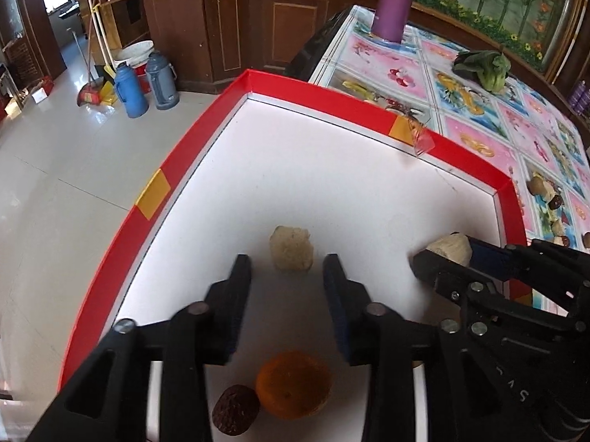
Prompt: How far away does the red-walled tray sit from the point where this was shot?
[A] 0.181 m
[B] 0.738 m
[C] 0.366 m
[D] 0.090 m
Response: [A] 0.181 m

Prompt: For a two-finger grasp, how wide is the pale lumpy fruit at 290,247?
[A] 0.092 m
[B] 0.036 m
[C] 0.022 m
[D] 0.057 m
Response: [C] 0.022 m

Prompt: Which object has the greater depth, the pale lumpy fruit at 290,247 or the dark wrinkled fruit at 234,410?
[A] the dark wrinkled fruit
[B] the pale lumpy fruit
Response: [B] the pale lumpy fruit

